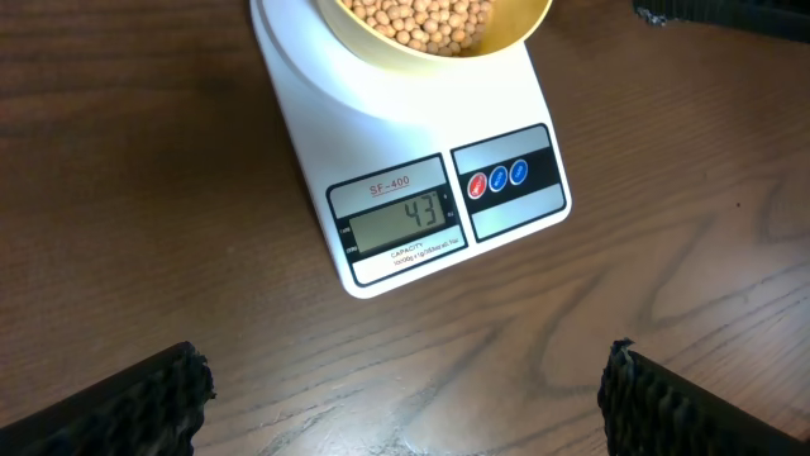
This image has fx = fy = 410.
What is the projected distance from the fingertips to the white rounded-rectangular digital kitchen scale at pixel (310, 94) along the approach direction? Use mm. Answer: 147 mm.
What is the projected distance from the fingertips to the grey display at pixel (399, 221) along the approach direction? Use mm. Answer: 129 mm.
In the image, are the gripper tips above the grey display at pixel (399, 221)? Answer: No.
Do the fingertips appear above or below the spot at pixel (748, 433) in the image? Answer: Above.
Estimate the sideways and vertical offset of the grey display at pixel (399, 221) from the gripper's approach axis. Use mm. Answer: Left: 4 mm, down: 21 mm.
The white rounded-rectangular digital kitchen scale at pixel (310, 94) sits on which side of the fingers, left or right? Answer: Left.
